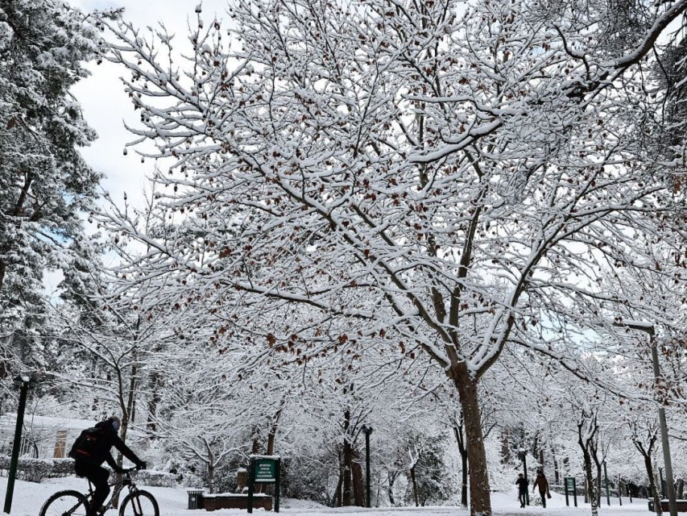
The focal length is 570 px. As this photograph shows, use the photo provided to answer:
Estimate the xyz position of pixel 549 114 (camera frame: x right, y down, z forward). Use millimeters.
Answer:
(2278, -1577, 6171)

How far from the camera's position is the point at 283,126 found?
786 cm

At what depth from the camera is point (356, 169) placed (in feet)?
25.3

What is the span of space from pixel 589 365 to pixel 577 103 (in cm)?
680

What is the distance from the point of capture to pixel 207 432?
19.8 metres

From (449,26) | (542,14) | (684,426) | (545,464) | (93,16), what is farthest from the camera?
(545,464)

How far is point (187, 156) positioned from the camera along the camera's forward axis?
7.99 metres

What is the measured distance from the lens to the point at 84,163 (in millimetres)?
20014

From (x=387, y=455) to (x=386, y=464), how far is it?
3.01 ft

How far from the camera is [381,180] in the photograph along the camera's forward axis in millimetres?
7642

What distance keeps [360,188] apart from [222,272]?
2.28 metres

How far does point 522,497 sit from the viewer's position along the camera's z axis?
24.3 meters

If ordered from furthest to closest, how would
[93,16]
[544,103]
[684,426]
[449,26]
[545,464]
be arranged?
[545,464], [684,426], [93,16], [449,26], [544,103]

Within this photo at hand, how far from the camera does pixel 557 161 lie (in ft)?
26.8

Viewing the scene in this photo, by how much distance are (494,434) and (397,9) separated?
3186cm

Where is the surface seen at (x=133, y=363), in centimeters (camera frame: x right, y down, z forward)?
(-640, 321, 1760)

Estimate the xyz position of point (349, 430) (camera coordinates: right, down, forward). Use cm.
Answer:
(23, 640, 2104)

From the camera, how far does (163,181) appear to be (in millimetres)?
8575

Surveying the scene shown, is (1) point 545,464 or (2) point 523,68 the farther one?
(1) point 545,464

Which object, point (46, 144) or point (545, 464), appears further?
point (545, 464)

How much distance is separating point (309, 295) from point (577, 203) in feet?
15.1

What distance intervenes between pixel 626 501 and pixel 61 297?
5657 cm

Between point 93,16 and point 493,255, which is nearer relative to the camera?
point 493,255
